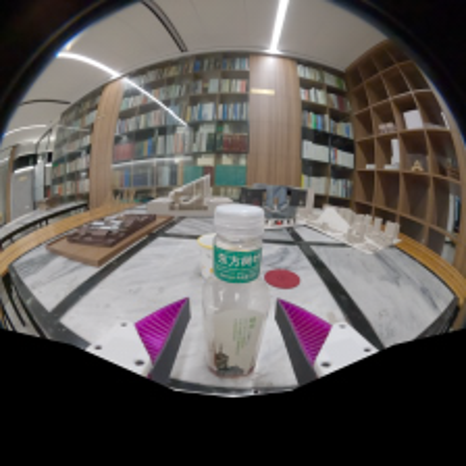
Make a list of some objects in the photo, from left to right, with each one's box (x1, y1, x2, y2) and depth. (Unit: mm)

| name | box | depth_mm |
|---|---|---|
| brown architectural model | [67, 214, 156, 248] | 540 |
| wooden bookshelf | [112, 52, 250, 198] | 2244 |
| white architectural model | [148, 175, 233, 216] | 1079 |
| white cup | [198, 233, 216, 279] | 392 |
| clear plastic bottle | [202, 204, 270, 377] | 139 |
| book | [206, 133, 216, 152] | 2283 |
| book | [208, 79, 218, 94] | 2047 |
| book | [223, 133, 233, 152] | 2270 |
| red round coaster | [264, 270, 300, 289] | 417 |
| wooden bookshelf | [297, 60, 368, 208] | 2106 |
| white architectural model | [308, 206, 399, 254] | 701 |

